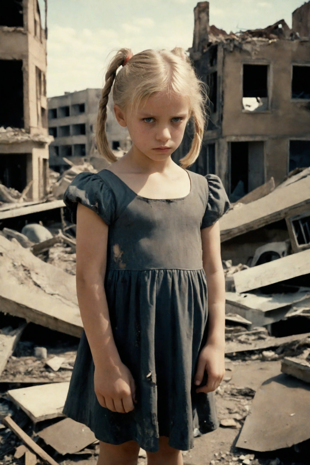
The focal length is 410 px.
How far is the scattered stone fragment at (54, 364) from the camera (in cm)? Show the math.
Edge pixels: (63, 357), (53, 370)
True span ≈ 15.9 cm
Span in the image = √((63 − 53)² + (370 − 357)²) = 16 px
Distance from the camera = focal length × true span ÷ span in the image = 410 × 15.9 ÷ 16 = 407.4 cm
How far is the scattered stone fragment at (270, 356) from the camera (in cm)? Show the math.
Edge pixels: (261, 356), (278, 355)
True span ≈ 17.2 cm
Span in the image = √((278 − 261)² + (356 − 355)²) = 17 px
Distance from the camera = focal length × true span ÷ span in the image = 410 × 17.2 ÷ 17 = 414.8 cm
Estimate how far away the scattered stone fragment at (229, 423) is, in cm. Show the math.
Edge pixels: (219, 422), (237, 424)
True span ≈ 13.8 cm
Span in the image = √((237 − 219)² + (424 − 422)²) = 18 px
Distance from the camera = focal length × true span ÷ span in the image = 410 × 13.8 ÷ 18 = 314.3 cm
